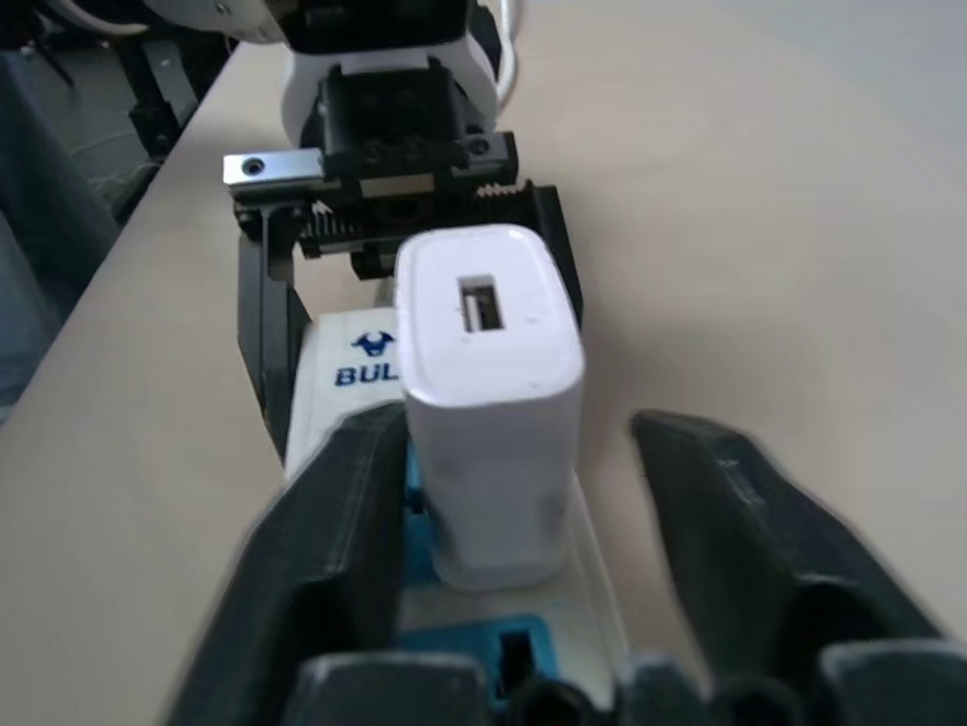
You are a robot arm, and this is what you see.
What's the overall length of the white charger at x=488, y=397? 6.0 cm
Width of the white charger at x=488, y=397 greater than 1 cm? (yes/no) yes
